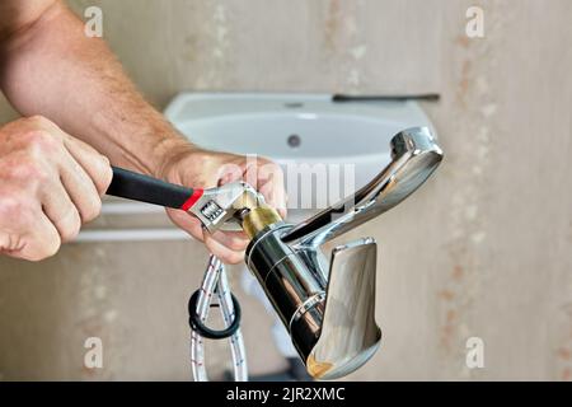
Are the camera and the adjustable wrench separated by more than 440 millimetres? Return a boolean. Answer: true
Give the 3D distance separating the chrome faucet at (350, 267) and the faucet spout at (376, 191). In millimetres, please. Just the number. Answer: 56
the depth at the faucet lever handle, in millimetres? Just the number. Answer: 736
